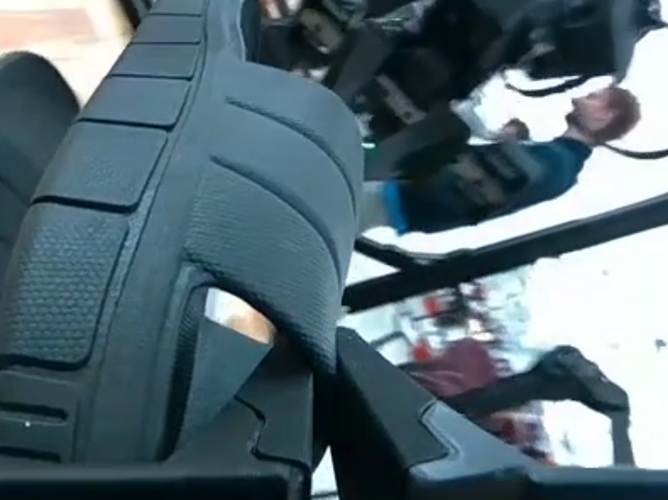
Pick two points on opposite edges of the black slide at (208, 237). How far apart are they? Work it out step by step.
Actual span ≈ 5.4 cm
Edge pixels: (29, 209), (349, 259)
Apparent span = √((349 - 29)² + (259 - 209)²) = 324 px
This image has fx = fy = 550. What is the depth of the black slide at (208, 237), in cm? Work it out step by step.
Depth = focal length · actual span / apparent span = 550 · 5.4 / 324 = 9.2 cm
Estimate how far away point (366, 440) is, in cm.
7.3
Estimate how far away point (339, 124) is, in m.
0.11
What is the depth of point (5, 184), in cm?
25.8
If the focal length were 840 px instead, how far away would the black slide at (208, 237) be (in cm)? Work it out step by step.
Depth = focal length · actual span / apparent span = 840 · 5.4 / 324 = 14.0 cm
